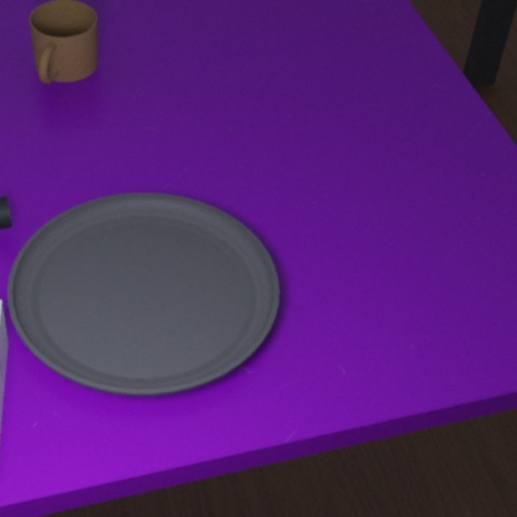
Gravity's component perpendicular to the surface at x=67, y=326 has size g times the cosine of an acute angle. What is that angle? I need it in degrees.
0°.
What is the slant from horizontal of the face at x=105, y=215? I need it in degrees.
23°.
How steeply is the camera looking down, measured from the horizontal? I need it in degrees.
46°.
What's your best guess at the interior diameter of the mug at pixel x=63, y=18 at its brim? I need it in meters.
0.07 meters.
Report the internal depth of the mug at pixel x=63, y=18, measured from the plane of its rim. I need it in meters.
0.05 meters.
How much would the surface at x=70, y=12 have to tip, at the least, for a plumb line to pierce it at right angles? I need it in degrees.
89°.
